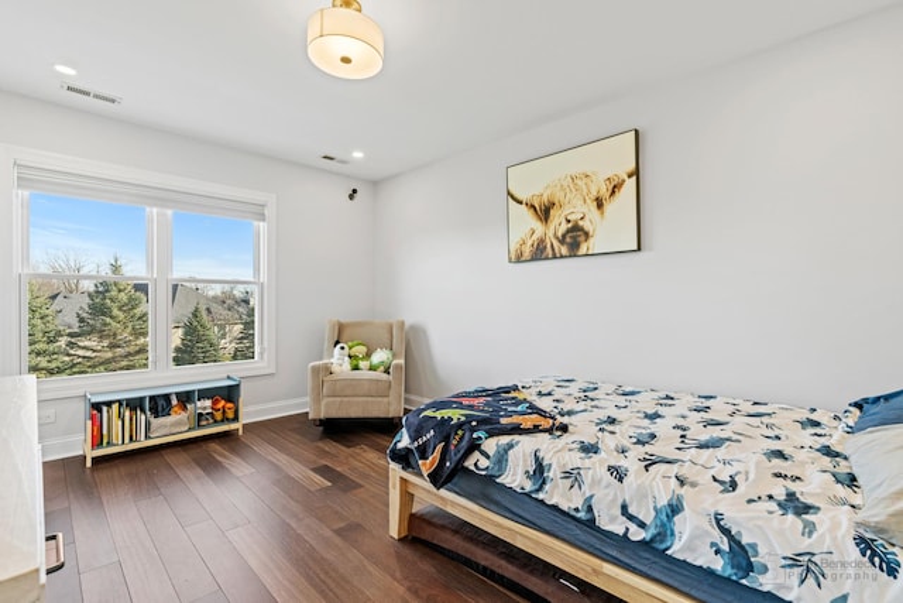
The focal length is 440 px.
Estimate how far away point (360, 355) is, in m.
4.176
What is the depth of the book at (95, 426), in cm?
305.0
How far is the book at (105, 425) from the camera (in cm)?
309.6
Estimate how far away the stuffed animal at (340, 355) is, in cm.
403.9
